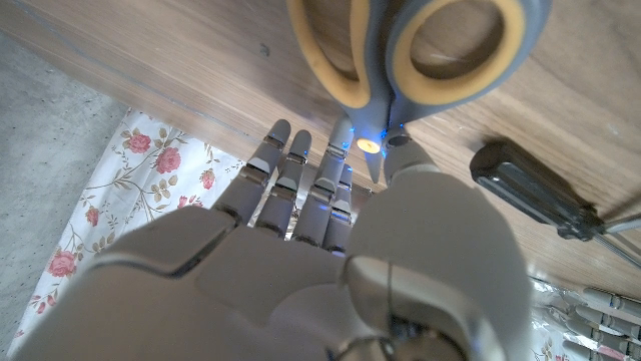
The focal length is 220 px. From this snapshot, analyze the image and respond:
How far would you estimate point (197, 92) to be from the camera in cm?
15.8

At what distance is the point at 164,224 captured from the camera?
0.065m

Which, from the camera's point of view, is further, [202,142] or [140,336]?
[202,142]

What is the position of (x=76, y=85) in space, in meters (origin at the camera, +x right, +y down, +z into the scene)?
(-0.308, -0.117, 0.277)

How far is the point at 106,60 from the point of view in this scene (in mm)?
169

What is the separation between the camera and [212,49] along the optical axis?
10.7 cm

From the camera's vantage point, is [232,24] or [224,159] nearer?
[232,24]

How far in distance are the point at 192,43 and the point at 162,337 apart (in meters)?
0.118

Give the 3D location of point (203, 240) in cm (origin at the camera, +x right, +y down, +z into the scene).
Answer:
(-3.4, 1.4, 6.3)

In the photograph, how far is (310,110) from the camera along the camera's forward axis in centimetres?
12.2

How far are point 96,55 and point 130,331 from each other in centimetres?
21.8

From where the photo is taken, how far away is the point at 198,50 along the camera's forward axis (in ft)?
0.368

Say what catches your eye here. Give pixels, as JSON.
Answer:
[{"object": "scissors", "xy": [421, 45]}]

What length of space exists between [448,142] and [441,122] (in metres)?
0.013

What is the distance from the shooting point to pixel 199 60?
11.9 cm

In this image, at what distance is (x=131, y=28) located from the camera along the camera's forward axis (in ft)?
0.385

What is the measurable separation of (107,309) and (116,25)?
146mm

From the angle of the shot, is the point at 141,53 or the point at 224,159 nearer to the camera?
the point at 141,53
